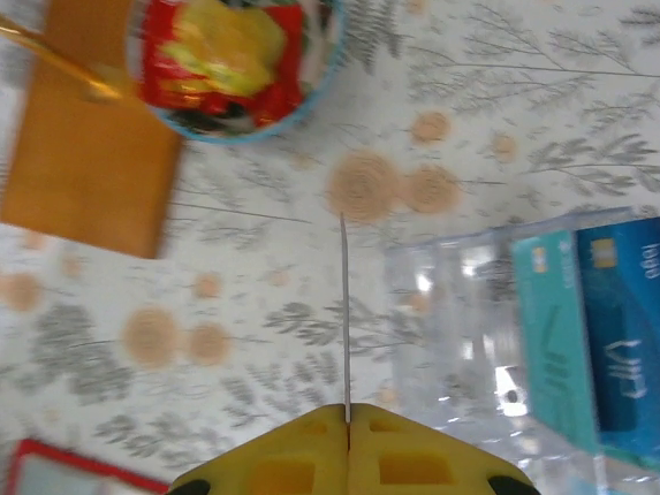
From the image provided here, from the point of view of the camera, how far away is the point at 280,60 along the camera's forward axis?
0.845ft

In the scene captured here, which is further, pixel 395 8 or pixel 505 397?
pixel 395 8

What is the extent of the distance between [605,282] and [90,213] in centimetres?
29.6

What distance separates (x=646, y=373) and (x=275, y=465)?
14.2cm

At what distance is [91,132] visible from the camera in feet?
0.995

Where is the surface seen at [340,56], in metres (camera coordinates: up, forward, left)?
(0.122, 0.290, -0.007)

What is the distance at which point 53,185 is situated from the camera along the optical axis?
0.306m

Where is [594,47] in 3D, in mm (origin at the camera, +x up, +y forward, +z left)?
(118, 260, -156)

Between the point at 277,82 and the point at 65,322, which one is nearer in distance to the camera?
the point at 277,82

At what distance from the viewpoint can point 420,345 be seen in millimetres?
269

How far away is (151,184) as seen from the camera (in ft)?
0.958

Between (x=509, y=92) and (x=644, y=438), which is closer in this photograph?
(x=644, y=438)

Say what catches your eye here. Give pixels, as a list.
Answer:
- clear rack (465, 325)

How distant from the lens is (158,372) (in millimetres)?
301

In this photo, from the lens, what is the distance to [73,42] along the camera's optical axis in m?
0.311

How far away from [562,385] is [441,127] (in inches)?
6.44

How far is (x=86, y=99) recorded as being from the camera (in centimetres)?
30.6

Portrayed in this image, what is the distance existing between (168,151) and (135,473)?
0.705ft
